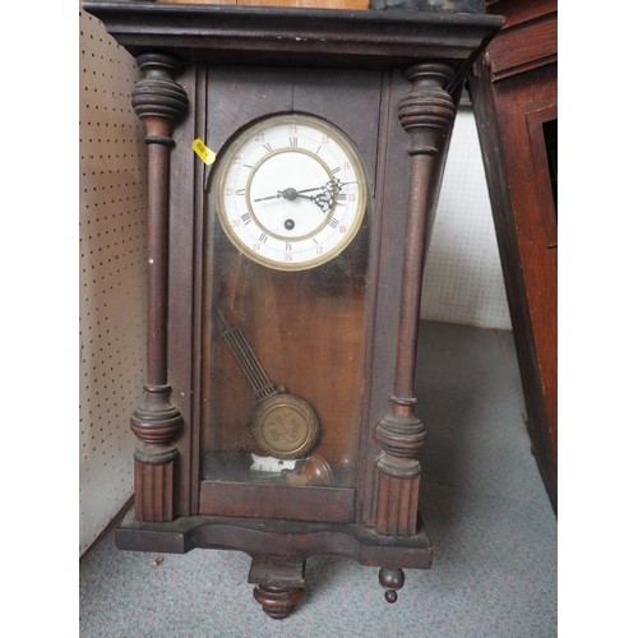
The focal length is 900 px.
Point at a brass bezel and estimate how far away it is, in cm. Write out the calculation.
Location: (254, 133)
Edge pixels: (267, 267), (309, 115)
Apparent size = sqrt((309 - 267)**2 + (267 - 115)**2) = 158 px
Real size ~ 17.0 cm
Depth = focal length * real size / apparent size = 900 * 17.0 / 158 = 96.8 cm
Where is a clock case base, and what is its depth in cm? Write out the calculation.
Location: (281, 549)
Edge pixels: (115, 536), (431, 562)
Apparent size = sqrt((431 - 115)**2 + (562 - 536)**2) = 317 px
Real size ~ 35.4 cm
Depth = focal length * real size / apparent size = 900 * 35.4 / 317 = 100.5 cm
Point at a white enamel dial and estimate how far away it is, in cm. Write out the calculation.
Location: (291, 192)
Edge pixels: (290, 115), (292, 269)
Apparent size = sqrt((292 - 290)**2 + (269 - 115)**2) = 154 px
Real size ~ 16.8 cm
Depth = focal length * real size / apparent size = 900 * 16.8 / 154 = 98.2 cm
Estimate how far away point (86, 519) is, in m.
1.20
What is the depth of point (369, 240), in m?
0.98
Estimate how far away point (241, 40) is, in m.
0.92
